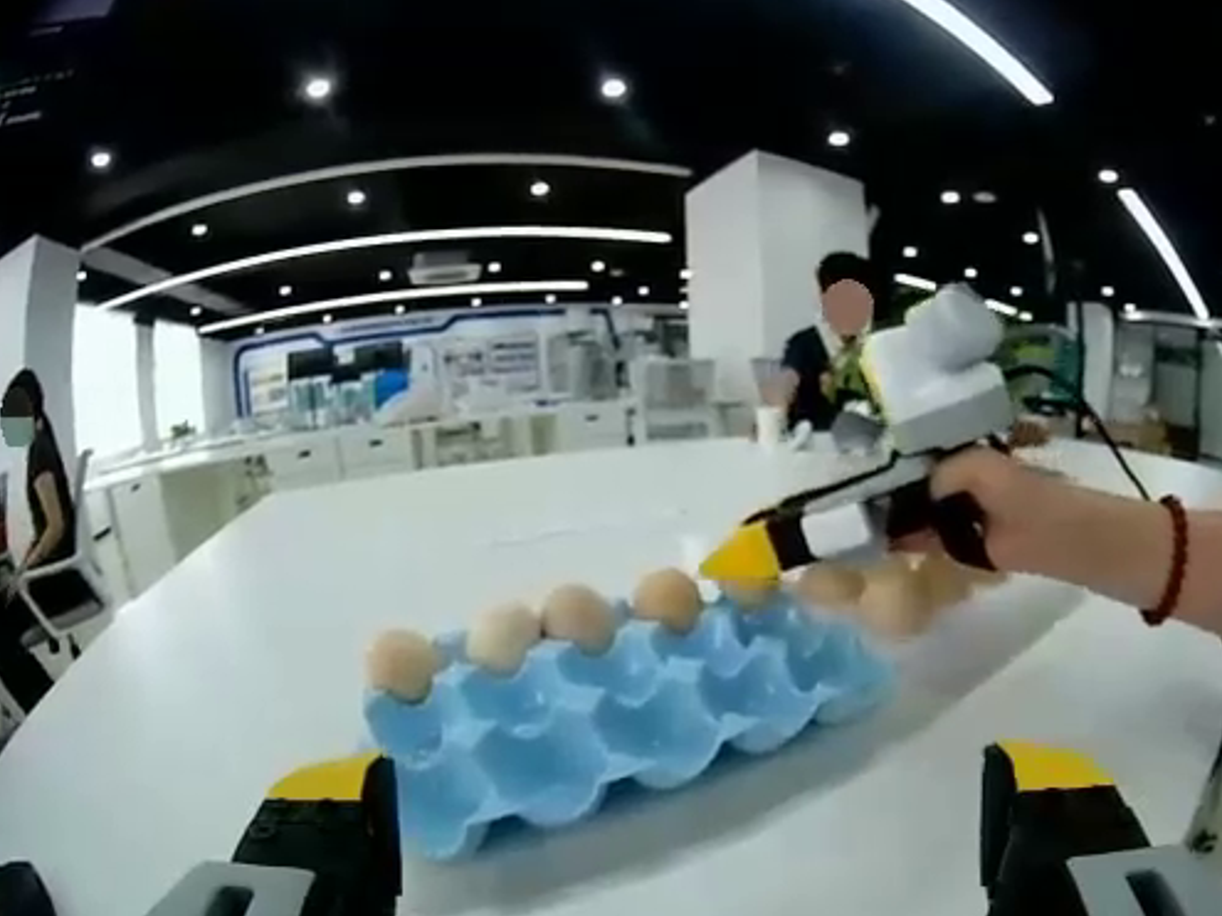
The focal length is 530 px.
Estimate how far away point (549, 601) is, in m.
0.27
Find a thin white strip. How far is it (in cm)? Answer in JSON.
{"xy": [470, 230], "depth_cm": 469.8}
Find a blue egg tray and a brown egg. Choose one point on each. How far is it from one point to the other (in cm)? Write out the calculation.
Blue egg tray: pixel (529, 746), depth ~ 18.9 cm
Brown egg: pixel (667, 598), depth ~ 28.6 cm
Difference in the image plane ~ 7.0 cm
Depth difference = 28.6 - 18.9 = 9.7 cm
Distance = sqrt(difference in the image plane**2 + depth difference**2) = sqrt(7.0**2 + 9.7**2) = 12.0 cm
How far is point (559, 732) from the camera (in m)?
0.19
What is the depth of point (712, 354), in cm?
413.1
